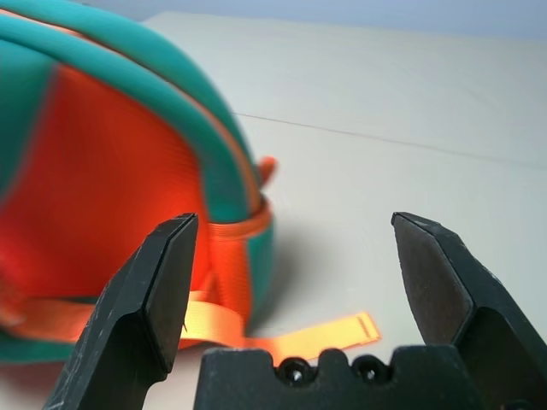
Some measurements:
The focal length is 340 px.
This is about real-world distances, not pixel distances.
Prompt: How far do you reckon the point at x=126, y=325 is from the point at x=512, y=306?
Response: 8.8cm.

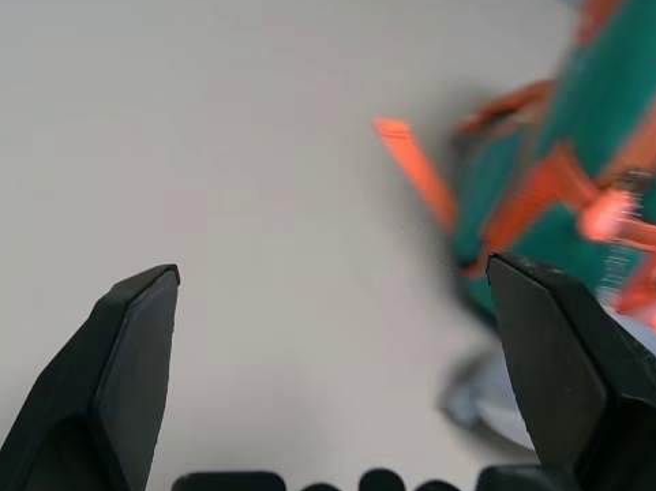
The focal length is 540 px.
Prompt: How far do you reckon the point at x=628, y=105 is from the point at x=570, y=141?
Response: 2.8cm.

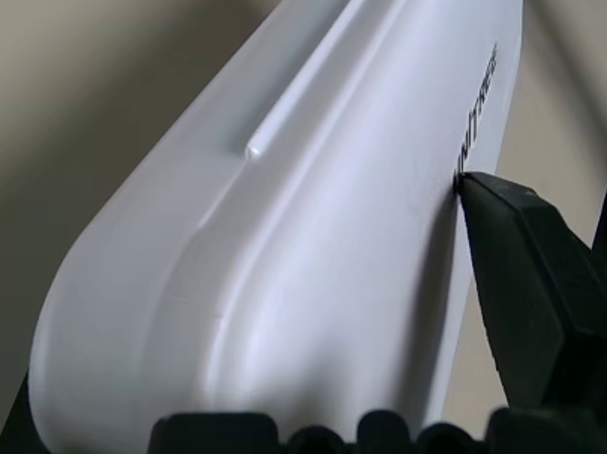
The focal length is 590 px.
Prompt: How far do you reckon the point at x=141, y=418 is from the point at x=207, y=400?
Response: 0.8cm.

